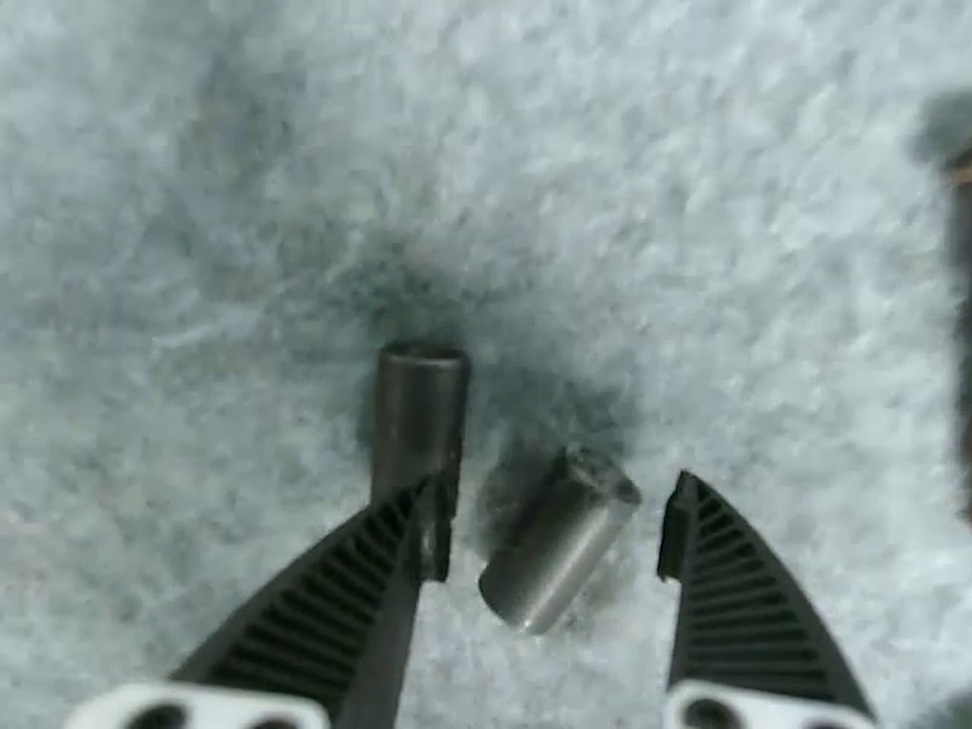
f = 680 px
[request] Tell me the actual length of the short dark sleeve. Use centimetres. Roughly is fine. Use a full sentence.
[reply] A ruler laid along the short dark sleeve would read about 4 centimeters.
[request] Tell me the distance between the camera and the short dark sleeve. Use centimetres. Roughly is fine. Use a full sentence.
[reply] From where the picture was taken, the short dark sleeve is about 13 centimeters away.
